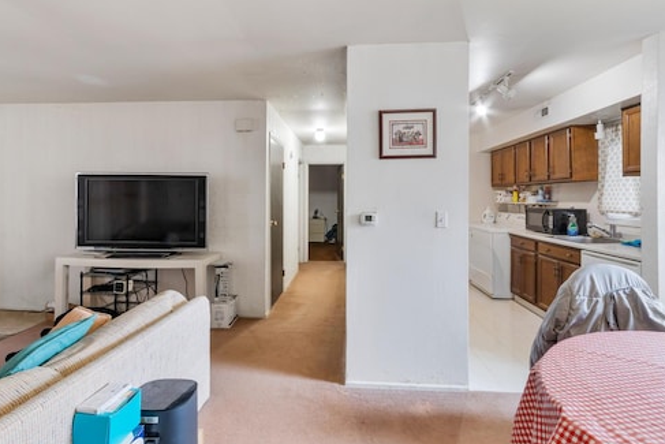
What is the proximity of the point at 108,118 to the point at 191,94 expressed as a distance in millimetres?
1073

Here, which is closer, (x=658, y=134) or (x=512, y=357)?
(x=658, y=134)

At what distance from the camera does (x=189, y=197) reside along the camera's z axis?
4188 mm

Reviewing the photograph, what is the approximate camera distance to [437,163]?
9.21ft

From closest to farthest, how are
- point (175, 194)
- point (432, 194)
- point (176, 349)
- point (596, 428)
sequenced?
point (596, 428) < point (176, 349) < point (432, 194) < point (175, 194)

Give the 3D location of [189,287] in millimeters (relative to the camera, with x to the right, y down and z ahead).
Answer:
(-1589, 730, 4394)

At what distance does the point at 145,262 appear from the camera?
12.5ft

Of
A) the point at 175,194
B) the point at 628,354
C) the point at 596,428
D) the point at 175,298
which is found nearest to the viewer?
the point at 596,428

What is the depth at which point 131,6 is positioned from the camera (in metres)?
2.32

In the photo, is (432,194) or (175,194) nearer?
(432,194)

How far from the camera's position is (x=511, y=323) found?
422 centimetres

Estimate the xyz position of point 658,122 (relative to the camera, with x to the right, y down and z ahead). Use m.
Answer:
(2.12, -0.64, 2.72)

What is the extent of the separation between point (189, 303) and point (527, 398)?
5.88 feet

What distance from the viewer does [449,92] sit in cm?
282

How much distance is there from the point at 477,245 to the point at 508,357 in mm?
2642

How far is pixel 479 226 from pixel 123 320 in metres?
5.19

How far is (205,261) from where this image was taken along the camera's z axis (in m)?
3.95

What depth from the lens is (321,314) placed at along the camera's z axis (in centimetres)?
458

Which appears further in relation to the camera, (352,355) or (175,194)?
(175,194)

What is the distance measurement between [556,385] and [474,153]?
618 cm

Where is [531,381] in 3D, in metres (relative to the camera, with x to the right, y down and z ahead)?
(0.58, 0.47, 1.17)

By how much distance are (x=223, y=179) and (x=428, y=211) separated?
8.08 feet

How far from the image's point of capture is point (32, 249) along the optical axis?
14.7 ft
